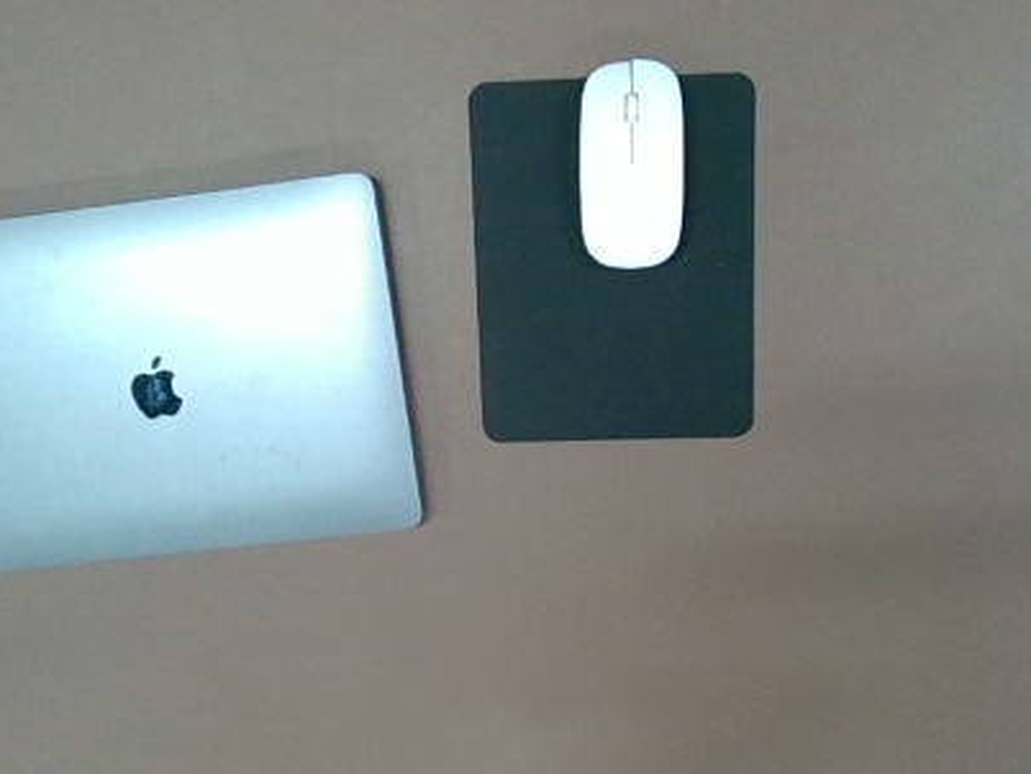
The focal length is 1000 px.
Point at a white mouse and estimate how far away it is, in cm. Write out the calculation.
Location: (632, 126)
Edge pixels: (632, 60), (632, 267)
Span in pixels = 267 - 60 = 207 px
Real span ≈ 11.3 cm
Distance from the camera = focal length × real span / span in pixels = 1000 × 11.3 / 207 = 54.6 cm
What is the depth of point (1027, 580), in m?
0.623
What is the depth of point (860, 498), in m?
0.615
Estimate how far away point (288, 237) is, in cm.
58.2
